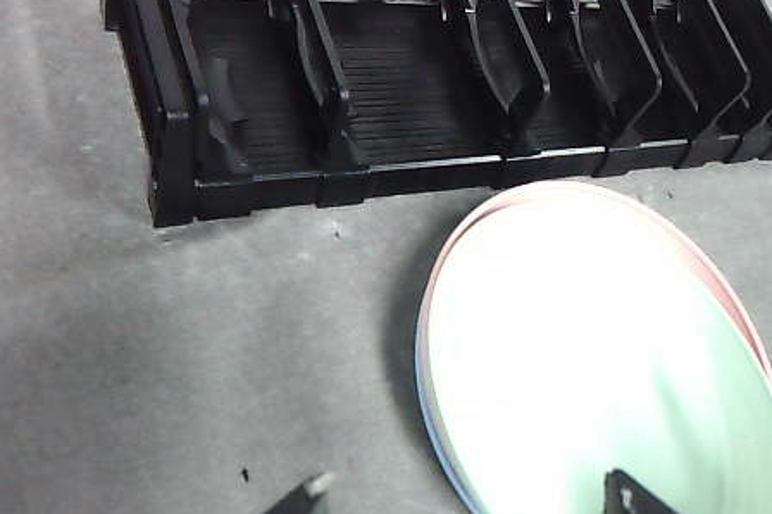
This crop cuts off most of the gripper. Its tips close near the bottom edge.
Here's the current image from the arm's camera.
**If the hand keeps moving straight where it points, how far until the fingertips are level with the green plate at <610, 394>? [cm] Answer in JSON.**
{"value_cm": 25.7}

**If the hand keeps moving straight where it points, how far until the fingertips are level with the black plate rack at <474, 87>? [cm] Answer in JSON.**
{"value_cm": 34.2}

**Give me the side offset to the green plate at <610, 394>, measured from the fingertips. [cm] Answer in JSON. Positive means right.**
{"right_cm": 7.3}

